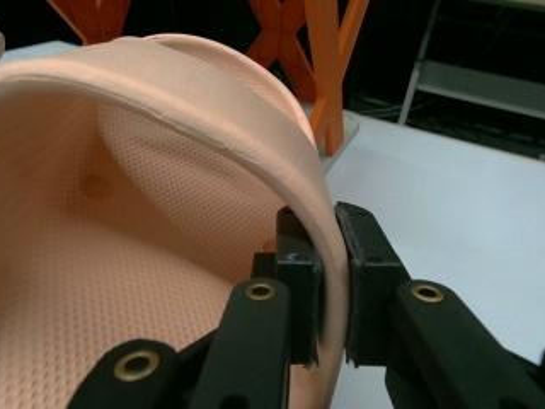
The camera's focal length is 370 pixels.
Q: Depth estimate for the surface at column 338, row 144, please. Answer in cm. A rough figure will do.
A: It's about 36 cm away.
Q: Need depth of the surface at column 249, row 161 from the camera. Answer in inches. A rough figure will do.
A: Maybe 3 in.
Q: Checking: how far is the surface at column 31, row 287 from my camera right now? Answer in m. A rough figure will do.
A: Roughly 0.11 m from the viewpoint.
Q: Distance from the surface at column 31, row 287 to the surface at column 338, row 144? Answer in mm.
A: I get 298 mm.
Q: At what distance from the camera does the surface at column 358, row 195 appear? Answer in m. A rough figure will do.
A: It's 0.33 m away.
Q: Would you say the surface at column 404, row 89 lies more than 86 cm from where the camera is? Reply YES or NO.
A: YES
